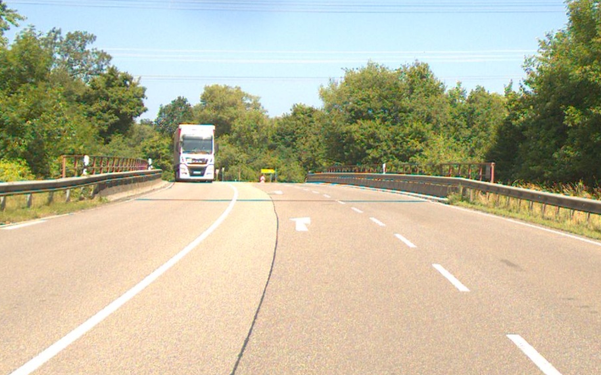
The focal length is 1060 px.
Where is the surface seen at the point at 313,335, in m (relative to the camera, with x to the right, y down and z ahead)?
(0.12, 1.19, 9.00)

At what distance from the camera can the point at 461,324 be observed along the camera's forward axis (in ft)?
31.6

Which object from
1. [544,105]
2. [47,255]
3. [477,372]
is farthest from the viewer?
[544,105]

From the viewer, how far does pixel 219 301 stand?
438 inches

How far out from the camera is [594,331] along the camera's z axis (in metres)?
9.27

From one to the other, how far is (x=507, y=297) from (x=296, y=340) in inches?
133

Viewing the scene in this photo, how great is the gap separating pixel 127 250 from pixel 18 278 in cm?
385

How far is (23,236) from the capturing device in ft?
64.0

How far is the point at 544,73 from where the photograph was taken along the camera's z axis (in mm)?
39996

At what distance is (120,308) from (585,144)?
90.4ft

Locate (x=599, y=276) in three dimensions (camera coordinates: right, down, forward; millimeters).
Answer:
(3847, 1100, 13438)

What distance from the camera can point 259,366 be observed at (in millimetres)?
7779

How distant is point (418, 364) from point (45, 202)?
22264 mm

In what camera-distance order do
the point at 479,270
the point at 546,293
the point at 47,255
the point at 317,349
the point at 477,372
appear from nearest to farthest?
the point at 477,372
the point at 317,349
the point at 546,293
the point at 479,270
the point at 47,255

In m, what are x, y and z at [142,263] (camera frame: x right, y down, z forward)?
(-2.13, 0.99, 14.83)

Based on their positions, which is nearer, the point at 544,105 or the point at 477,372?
the point at 477,372

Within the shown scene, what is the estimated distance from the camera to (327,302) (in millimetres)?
11126

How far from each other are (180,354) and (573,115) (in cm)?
2816

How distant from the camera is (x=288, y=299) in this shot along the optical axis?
1124 centimetres

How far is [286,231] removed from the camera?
69.6 feet

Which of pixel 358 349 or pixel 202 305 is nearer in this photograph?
pixel 358 349

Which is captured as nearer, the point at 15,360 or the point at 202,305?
the point at 15,360

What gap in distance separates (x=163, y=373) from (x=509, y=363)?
2504 millimetres
